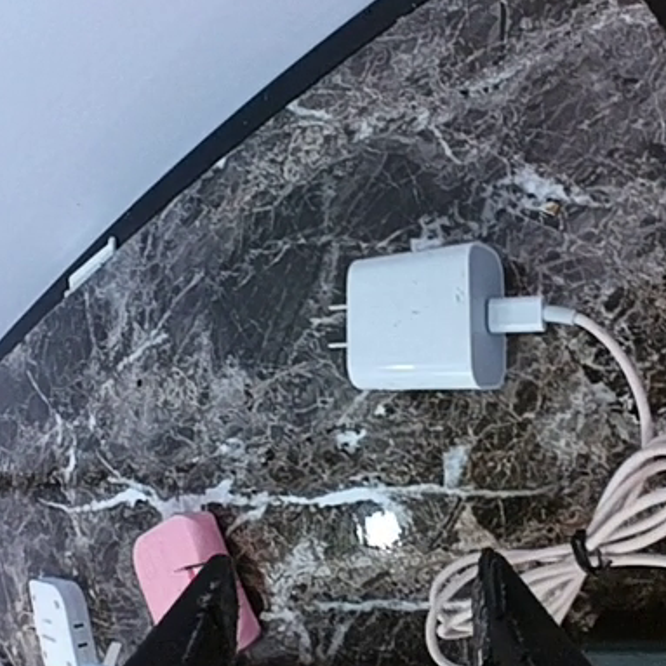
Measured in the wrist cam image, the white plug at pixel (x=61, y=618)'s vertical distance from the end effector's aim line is 21.9 centimetres down.
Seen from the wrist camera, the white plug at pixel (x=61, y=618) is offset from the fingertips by 17.5 centimetres to the left.
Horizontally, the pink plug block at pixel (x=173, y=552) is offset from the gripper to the left.
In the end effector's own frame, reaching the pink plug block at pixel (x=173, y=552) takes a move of 7.9 centimetres to the left, 11.9 centimetres down and 9.6 centimetres forward.
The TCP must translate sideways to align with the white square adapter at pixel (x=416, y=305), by 1.8 centimetres to the right.
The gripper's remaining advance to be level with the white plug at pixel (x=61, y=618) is 10.9 centimetres.
